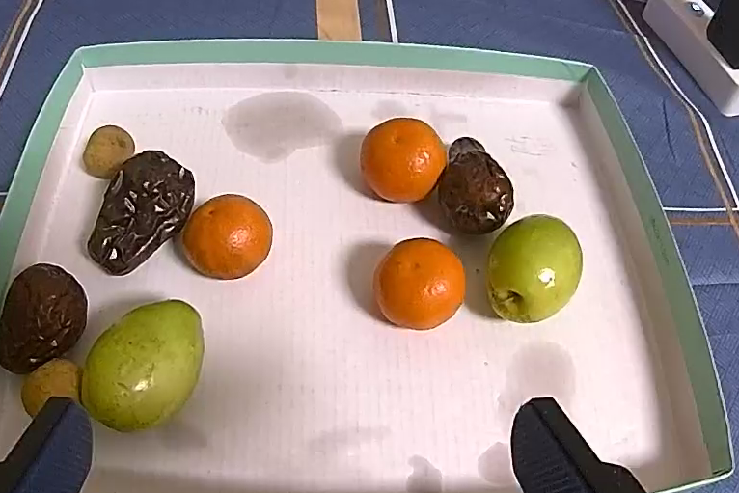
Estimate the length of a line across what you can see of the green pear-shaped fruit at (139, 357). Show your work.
Real span ≈ 3.7 cm
Opposite edges: (113, 323), (178, 409)
Span in pixels = √((178 − 113)² + (409 − 323)²) = 108 px
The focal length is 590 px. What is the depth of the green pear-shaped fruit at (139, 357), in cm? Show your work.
Distance = focal length × real span ÷ span in pixels = 590 × 3.7 ÷ 108 = 20.2 cm
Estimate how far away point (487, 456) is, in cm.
20.6
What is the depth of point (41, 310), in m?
0.210
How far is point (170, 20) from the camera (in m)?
0.348
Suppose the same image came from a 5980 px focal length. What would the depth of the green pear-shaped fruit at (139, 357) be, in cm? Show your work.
Distance = focal length × real span ÷ span in pixels = 5980 × 3.7 ÷ 108 = 204.9 cm
